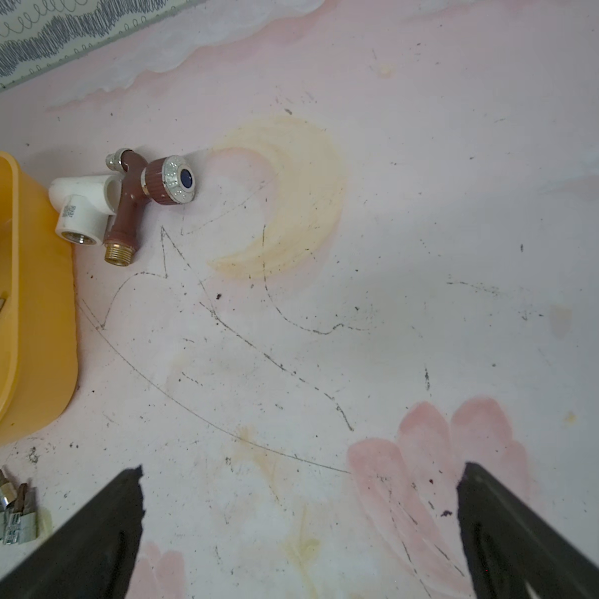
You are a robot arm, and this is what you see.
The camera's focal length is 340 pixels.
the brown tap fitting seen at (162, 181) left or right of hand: Left.
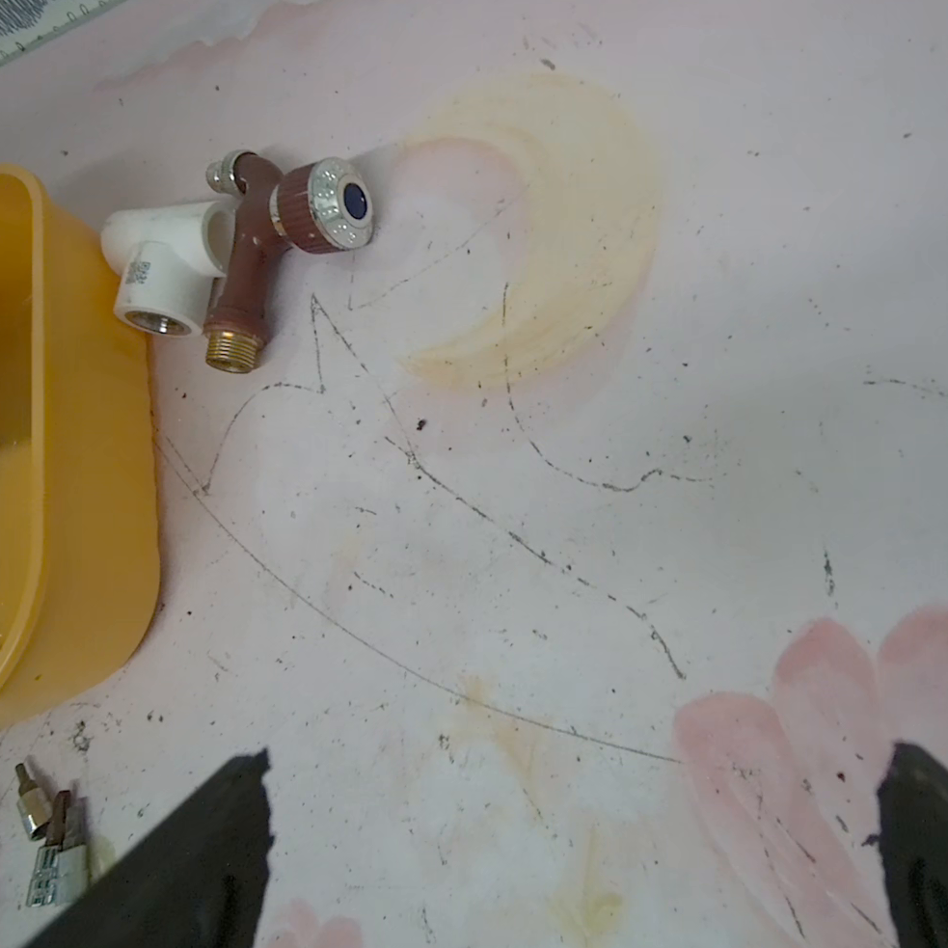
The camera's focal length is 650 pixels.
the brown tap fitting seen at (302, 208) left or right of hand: Left.
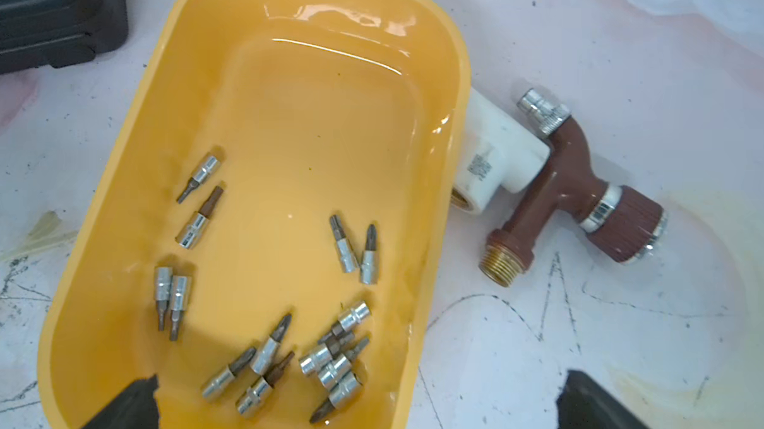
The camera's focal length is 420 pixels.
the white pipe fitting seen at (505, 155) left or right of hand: Right.
